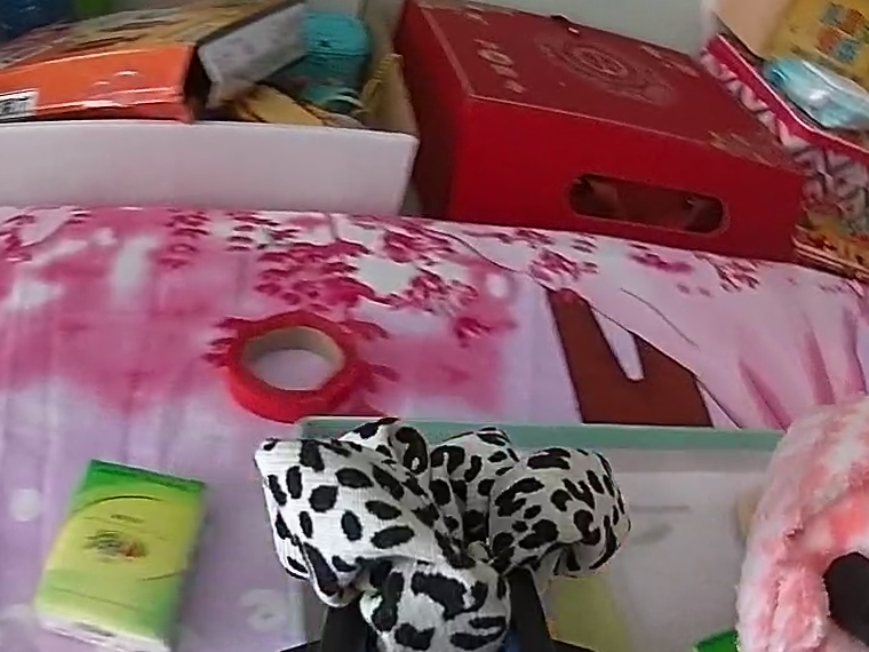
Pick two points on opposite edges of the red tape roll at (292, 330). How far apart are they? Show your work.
True size: about 5.8 cm
Opposite edges: (229, 383), (356, 350)
Size in the image = sqrt((356 - 229)^2 + (383 - 350)^2) = 131 px
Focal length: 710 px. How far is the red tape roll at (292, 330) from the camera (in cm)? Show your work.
Distance = focal length * true size / size in the image = 710 * 5.8 / 131 = 31.4 cm
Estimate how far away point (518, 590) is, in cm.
10.8
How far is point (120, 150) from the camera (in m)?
0.354
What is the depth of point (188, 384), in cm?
29.2
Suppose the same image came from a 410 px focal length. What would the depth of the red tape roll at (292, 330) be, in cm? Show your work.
Distance = focal length * true size / size in the image = 410 * 5.8 / 131 = 18.2 cm
